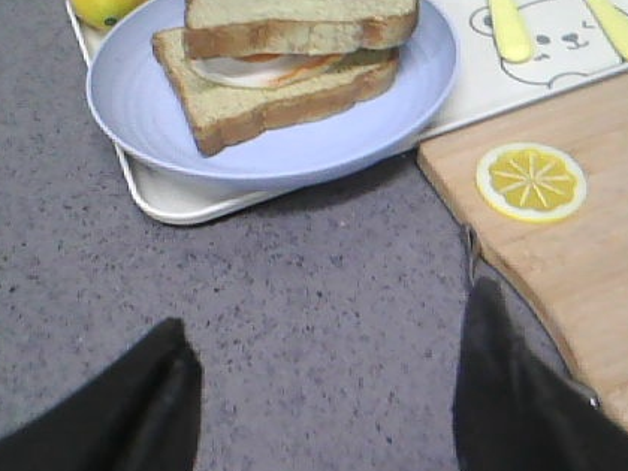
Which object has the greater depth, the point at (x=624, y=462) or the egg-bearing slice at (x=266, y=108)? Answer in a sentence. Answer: It's the egg-bearing slice at (x=266, y=108).
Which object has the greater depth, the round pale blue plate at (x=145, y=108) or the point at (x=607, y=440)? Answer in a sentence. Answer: It's the round pale blue plate at (x=145, y=108).
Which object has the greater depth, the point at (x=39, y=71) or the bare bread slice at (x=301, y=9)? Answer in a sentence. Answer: It's the point at (x=39, y=71).
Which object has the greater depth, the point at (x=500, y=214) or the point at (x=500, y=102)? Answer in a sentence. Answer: It's the point at (x=500, y=102).
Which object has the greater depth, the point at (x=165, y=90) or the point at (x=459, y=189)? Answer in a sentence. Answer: It's the point at (x=165, y=90).
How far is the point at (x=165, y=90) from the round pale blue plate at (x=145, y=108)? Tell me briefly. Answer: Somewhere around 2.0 cm.
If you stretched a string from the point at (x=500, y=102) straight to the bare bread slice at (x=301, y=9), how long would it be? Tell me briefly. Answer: ~13.9 cm
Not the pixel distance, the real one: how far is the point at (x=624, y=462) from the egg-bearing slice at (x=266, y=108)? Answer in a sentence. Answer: I'd say 36.4 cm.
